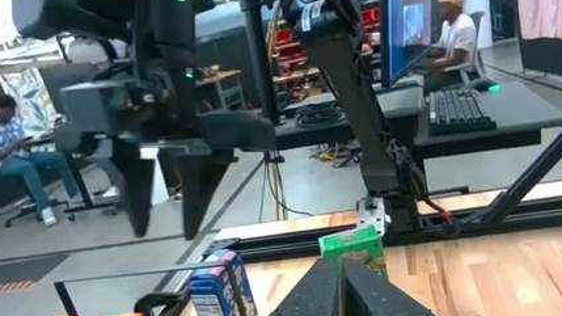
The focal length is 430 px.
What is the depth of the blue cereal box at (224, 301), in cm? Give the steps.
Physical size ≈ 7.4 cm
Edge pixels: (197, 312), (250, 291)
Size in pixels = sqrt((250 - 197)^2 + (312 - 291)^2) = 57 px
Depth = focal length * physical size / size in pixels = 430 * 7.4 / 57 = 55.8 cm
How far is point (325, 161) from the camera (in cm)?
422.0
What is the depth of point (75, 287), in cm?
287.0
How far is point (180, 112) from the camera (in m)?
0.338
